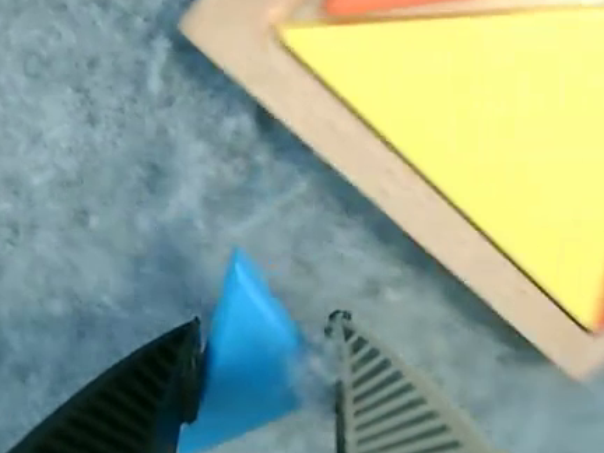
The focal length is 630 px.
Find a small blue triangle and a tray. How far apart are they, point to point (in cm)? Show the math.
Small blue triangle: at (243, 378), depth ≈ 12.6 cm
Tray: at (386, 182), depth ≈ 12.1 cm
Difference across the image ≈ 4.7 cm
Depth difference = 12.6 - 12.1 = 0.5 cm
Distance = sqrt(difference across the image^2 + depth difference^2) = sqrt(4.7^2 + 0.5^2) = 4.7 cm
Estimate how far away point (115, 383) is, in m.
0.105
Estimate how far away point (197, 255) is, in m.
0.137
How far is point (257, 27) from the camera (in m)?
0.107
